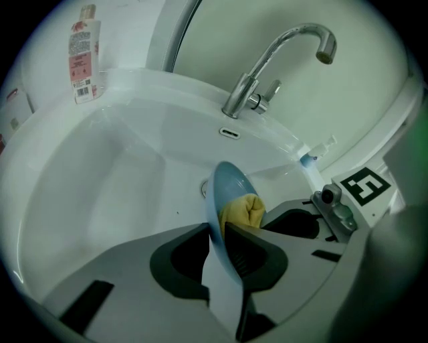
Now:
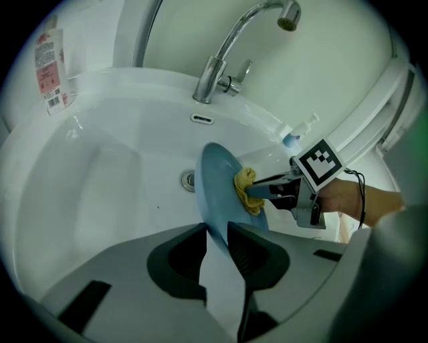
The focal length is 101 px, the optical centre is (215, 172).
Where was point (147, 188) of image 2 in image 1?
[168, 192]
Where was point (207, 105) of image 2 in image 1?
[235, 120]
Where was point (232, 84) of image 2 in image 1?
[261, 102]
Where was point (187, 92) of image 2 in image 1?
[217, 104]
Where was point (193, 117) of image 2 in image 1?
[222, 131]
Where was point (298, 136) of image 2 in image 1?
[315, 157]
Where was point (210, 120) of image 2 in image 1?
[237, 135]
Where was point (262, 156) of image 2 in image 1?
[279, 173]
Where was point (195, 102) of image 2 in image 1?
[223, 116]
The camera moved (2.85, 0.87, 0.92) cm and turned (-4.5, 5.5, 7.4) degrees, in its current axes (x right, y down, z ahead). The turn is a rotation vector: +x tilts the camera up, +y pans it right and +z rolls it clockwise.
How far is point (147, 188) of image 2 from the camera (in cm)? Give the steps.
In image 1: (168, 192)
Lens distortion: too large to triangulate
Estimated depth ~ 19.8 cm
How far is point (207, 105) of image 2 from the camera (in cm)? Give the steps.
In image 1: (235, 120)
Lens distortion: too large to triangulate
Estimated depth ~ 21.8 cm
